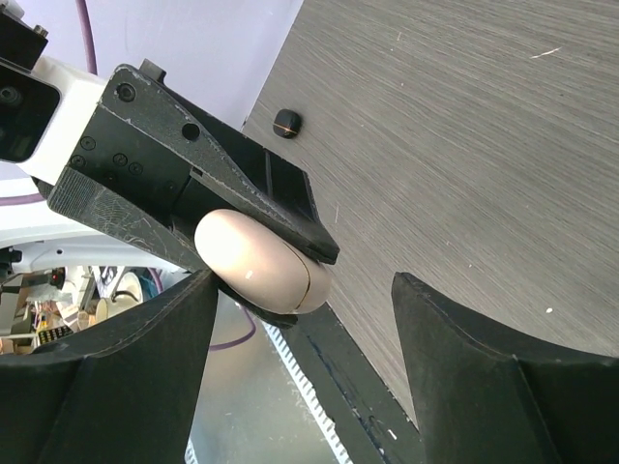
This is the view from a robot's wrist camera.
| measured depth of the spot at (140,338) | 8.2 cm |
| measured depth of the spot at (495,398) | 6.6 cm |
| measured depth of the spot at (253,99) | 78.4 cm |
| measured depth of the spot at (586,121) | 32.5 cm |
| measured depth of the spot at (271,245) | 13.1 cm |
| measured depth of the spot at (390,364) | 44.2 cm |
